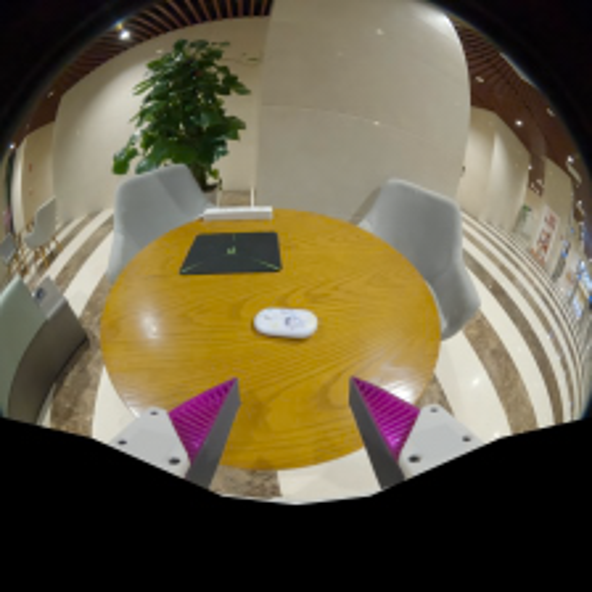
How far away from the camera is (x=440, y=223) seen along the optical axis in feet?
3.448

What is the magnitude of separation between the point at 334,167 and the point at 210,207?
731 mm

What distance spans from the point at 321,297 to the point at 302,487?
882mm

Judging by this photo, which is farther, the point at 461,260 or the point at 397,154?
the point at 397,154

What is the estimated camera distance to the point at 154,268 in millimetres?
512

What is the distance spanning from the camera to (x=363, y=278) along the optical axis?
0.539 meters

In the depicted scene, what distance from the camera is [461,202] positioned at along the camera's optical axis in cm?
461.0

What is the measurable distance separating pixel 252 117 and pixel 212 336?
3.844m

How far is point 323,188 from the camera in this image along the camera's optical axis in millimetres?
1189

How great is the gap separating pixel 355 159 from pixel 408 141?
393 mm

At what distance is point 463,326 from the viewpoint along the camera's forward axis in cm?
81.3

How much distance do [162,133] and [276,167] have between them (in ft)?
3.363

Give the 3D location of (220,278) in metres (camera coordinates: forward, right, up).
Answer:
(0.500, -0.170, 0.037)

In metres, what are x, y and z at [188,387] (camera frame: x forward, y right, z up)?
(0.302, -0.162, -0.138)

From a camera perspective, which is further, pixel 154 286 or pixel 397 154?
pixel 397 154

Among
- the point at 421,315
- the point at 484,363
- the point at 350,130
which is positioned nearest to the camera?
the point at 421,315

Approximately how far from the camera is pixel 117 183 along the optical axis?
2.873 metres

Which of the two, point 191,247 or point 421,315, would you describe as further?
point 191,247

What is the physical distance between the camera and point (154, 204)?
1.049m

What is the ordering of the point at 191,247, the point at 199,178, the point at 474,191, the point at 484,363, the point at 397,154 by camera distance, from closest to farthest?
the point at 191,247 < the point at 397,154 < the point at 484,363 < the point at 199,178 < the point at 474,191

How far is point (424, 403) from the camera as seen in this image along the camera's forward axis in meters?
1.129

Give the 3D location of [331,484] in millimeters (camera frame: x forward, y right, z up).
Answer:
(758, 158, -851)

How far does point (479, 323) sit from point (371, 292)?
1.988 m
